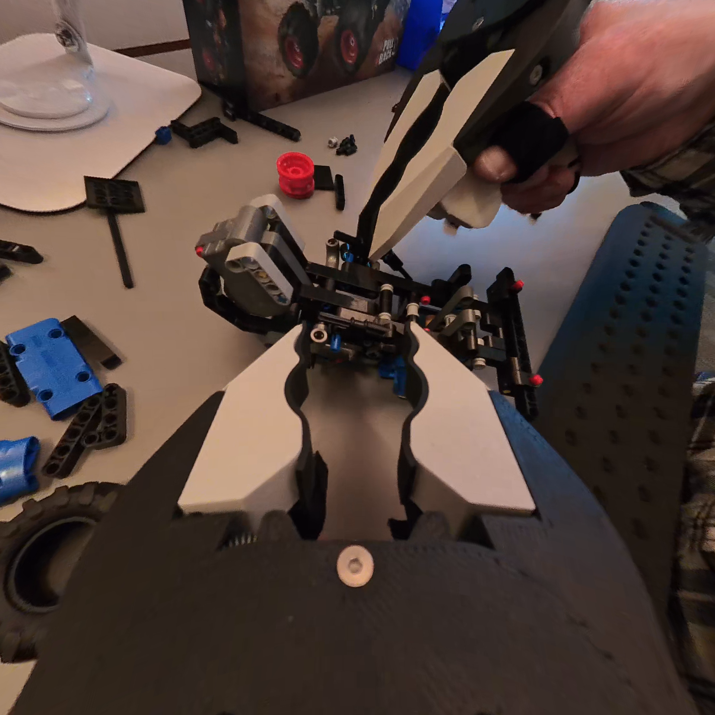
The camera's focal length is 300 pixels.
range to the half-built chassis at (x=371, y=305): 149 mm
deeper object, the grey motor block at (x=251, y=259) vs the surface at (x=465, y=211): the surface at (x=465, y=211)
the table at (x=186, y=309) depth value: 193 mm
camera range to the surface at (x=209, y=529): 58 mm
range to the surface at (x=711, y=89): 148 mm
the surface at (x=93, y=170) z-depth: 227 mm
